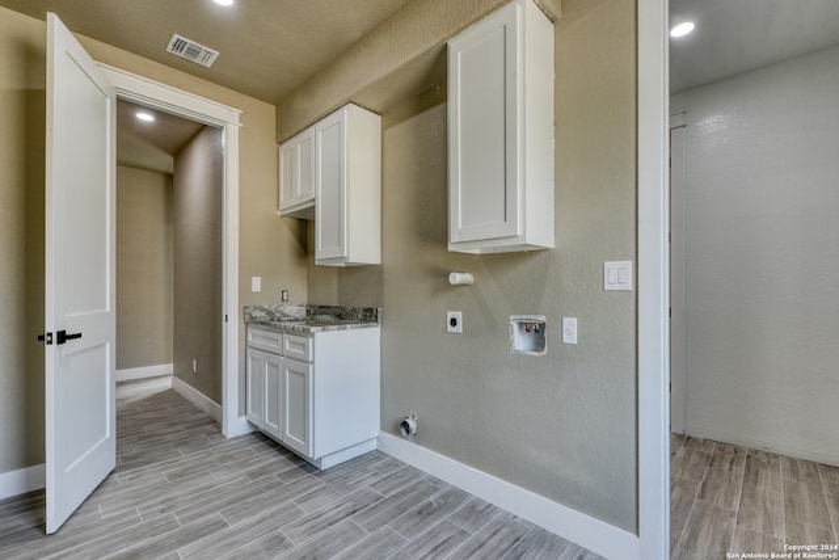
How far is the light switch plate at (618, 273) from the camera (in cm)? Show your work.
Opposite edges: (618, 260), (618, 290)
Actual span ~ 13.0 cm
Span in pixels = 290 - 260 = 30 px
Focal length ~ 380 px
Depth = focal length * actual span / span in pixels = 380 * 13.0 / 30 = 164.7 cm
